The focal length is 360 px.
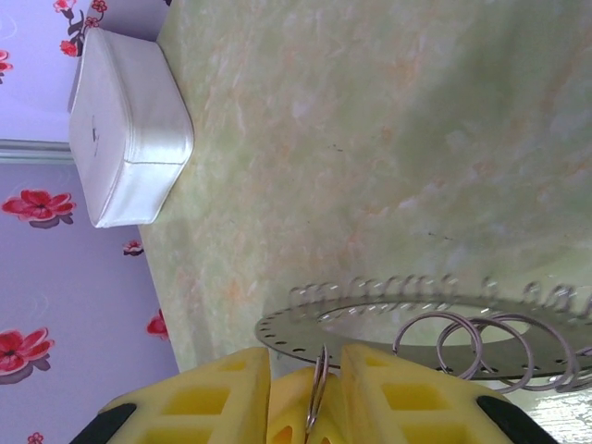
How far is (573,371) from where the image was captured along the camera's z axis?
8.12 inches

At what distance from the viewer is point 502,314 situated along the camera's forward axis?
0.230m

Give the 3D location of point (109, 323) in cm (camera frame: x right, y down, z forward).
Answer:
(-36.0, 19.2, 68.1)

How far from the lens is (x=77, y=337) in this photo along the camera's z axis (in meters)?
0.640

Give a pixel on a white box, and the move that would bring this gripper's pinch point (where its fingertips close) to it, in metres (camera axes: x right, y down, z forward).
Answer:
(130, 139), offset (-0.215, -0.143, 0.363)

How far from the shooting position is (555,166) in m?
0.208

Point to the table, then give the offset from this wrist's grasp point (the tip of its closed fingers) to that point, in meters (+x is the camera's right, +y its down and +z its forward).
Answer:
(370, 139), offset (0.058, -0.106, 0.206)

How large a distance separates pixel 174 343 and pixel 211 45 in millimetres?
483

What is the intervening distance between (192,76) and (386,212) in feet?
1.171

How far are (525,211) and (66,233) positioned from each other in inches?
30.46

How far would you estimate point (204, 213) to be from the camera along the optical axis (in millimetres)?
508

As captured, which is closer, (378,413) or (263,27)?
(378,413)

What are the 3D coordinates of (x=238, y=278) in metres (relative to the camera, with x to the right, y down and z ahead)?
(-0.077, 0.072, 0.462)

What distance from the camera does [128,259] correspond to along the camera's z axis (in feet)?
2.486

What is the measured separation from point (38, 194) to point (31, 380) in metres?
0.349

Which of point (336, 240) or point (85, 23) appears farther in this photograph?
point (85, 23)

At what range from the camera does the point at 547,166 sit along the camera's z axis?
0.211 m

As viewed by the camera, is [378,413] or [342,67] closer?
[378,413]

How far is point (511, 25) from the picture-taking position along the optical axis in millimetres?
218

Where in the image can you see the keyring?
(483, 348)
